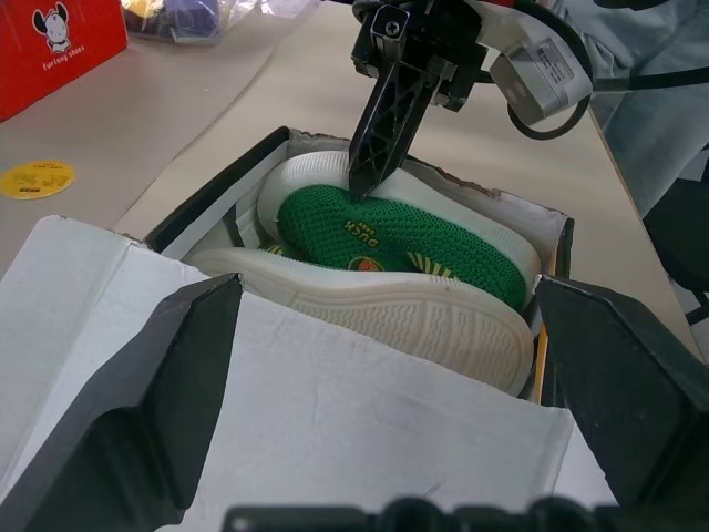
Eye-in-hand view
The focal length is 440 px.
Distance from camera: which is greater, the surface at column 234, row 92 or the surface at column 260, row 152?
surface at column 234, row 92
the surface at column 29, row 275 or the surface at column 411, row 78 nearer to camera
surface at column 29, row 275
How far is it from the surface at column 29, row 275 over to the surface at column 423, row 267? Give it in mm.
176
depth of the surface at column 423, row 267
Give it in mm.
232
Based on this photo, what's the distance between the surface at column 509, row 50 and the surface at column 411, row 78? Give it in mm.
48
